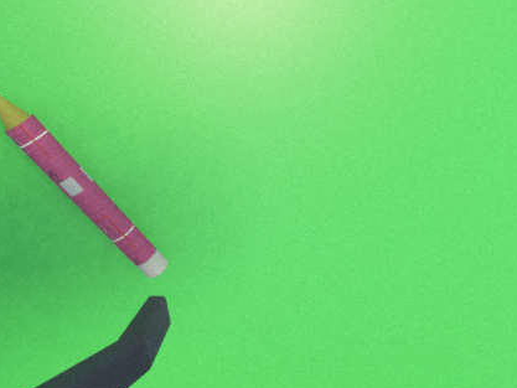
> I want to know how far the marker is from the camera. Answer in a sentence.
The marker has a depth from the camera of 23.9 cm.
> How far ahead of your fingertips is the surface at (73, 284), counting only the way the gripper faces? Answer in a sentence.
The forward offset of the surface at (73, 284) from the gripper's fingertips along the approach axis is 13.3 cm.
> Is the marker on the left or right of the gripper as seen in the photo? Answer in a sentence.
Aligning the TCP with the marker requires a shift to the left.
